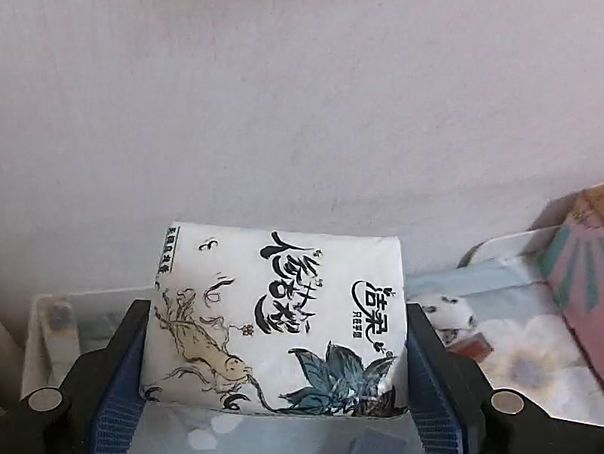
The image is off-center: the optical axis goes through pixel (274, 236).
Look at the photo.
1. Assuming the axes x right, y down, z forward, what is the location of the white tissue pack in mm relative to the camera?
[0, 24, 103]
